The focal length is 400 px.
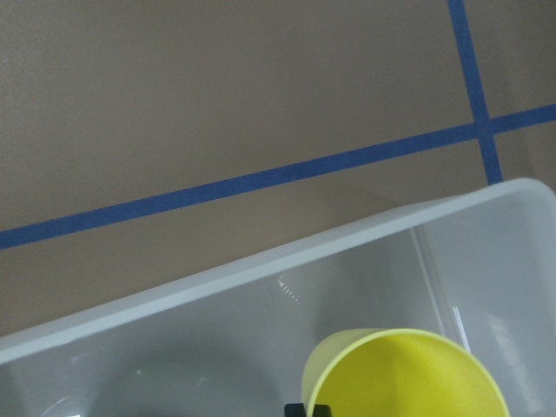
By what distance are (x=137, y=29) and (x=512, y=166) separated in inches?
9.56

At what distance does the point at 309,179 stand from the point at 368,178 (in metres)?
0.04

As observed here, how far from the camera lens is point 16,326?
22.7 centimetres

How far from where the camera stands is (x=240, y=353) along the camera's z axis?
23.9 cm

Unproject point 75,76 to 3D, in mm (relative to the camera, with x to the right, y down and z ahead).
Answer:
(-116, -77, 230)

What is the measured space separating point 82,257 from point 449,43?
0.26 meters

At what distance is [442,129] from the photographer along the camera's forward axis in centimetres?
25.0

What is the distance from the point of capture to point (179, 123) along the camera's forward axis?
23.6 centimetres

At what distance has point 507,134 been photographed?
25.4 centimetres

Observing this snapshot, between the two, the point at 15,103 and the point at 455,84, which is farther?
the point at 455,84

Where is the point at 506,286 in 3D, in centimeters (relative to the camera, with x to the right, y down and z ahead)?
(11.2, 3.7, 19.8)

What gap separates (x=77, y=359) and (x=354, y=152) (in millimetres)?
202

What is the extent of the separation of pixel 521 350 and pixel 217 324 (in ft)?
0.53

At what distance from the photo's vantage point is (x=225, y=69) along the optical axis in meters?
0.24

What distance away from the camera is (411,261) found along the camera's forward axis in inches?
9.78

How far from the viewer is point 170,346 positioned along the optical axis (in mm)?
235

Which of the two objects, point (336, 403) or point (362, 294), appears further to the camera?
point (362, 294)

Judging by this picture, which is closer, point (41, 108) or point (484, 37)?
point (41, 108)

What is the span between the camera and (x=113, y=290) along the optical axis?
0.761ft

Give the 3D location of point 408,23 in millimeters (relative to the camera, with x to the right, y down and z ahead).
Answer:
(80, -115, 248)

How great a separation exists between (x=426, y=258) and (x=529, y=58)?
0.14 m
